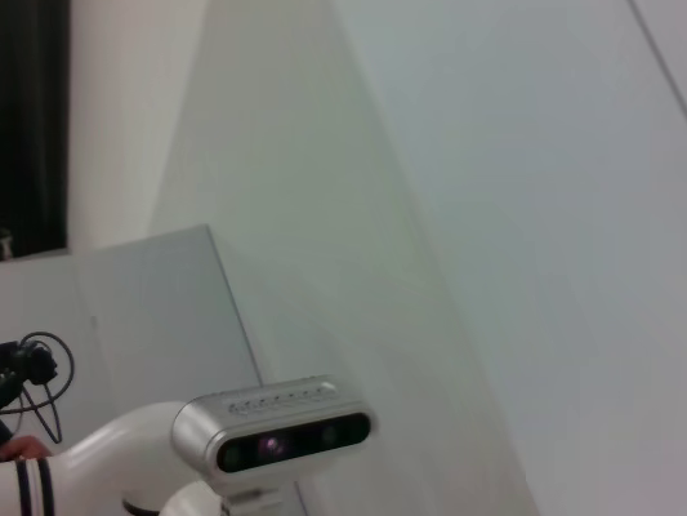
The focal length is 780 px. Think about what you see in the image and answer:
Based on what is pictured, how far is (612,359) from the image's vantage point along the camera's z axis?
67.8cm

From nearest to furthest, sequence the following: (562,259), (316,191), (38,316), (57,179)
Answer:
1. (562,259)
2. (316,191)
3. (38,316)
4. (57,179)

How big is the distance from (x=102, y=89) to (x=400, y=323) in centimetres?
204.2

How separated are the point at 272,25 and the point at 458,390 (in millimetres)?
778

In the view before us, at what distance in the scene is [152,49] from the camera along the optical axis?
227.4 centimetres

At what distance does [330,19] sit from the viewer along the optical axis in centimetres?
130.7

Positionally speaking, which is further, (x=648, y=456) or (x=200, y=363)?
(x=200, y=363)

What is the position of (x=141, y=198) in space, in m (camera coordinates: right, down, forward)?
(-0.721, -0.214, 2.820)

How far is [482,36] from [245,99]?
107.1 cm

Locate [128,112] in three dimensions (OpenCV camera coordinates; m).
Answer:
(-0.732, -0.495, 2.701)

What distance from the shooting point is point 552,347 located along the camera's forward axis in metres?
0.75

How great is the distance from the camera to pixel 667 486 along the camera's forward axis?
651mm

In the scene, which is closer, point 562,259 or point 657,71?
point 657,71

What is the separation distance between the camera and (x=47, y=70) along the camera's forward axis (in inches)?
147.26

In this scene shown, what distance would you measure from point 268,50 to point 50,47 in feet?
7.79

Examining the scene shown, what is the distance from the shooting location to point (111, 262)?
6.867 ft

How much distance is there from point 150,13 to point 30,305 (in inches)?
34.23

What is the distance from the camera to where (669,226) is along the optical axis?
587 mm

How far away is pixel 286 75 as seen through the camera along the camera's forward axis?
1514 millimetres

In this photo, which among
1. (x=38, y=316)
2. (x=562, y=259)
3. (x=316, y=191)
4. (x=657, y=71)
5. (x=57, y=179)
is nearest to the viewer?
(x=657, y=71)

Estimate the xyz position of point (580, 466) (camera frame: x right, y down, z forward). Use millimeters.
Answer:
(231, 203, 758)

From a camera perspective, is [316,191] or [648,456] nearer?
[648,456]

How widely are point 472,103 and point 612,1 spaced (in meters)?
0.20
